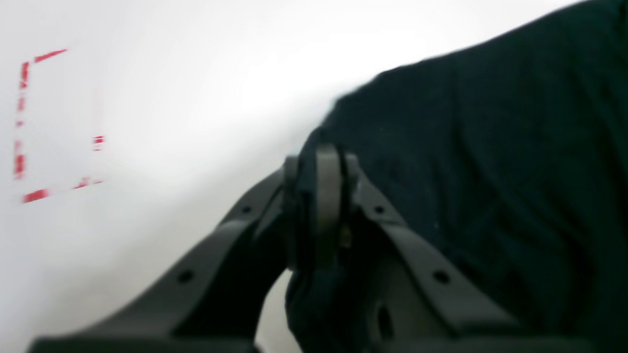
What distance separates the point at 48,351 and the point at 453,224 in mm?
188

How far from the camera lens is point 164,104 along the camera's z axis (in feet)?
0.827

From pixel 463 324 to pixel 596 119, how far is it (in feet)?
0.697

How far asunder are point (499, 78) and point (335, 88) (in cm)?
11.8

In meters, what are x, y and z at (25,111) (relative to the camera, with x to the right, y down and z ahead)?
(-0.274, -0.062, 0.275)

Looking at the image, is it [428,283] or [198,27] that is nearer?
[428,283]

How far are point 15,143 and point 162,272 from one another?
20.2cm

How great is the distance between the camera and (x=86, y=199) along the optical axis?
0.772 feet

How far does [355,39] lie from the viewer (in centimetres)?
24.4

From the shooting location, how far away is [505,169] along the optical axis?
7.26 inches

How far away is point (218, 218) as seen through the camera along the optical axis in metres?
0.213

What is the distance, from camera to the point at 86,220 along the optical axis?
0.229 meters

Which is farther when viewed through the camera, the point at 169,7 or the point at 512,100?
the point at 169,7

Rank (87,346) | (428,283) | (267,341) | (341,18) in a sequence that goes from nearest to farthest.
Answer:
(87,346) → (428,283) → (267,341) → (341,18)

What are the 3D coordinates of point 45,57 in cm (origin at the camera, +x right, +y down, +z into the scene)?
(-27.1, -12.0, 29.4)

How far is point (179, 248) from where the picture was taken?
0.690ft

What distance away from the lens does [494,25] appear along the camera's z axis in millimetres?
231

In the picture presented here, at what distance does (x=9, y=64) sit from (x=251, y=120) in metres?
0.283

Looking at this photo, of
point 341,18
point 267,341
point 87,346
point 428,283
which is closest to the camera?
point 87,346

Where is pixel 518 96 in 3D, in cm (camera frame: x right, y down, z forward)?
(14.2, -5.5, 19.9)

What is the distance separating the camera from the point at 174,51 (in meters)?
0.269

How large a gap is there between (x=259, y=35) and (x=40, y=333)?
0.943ft

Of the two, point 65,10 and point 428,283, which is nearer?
point 428,283
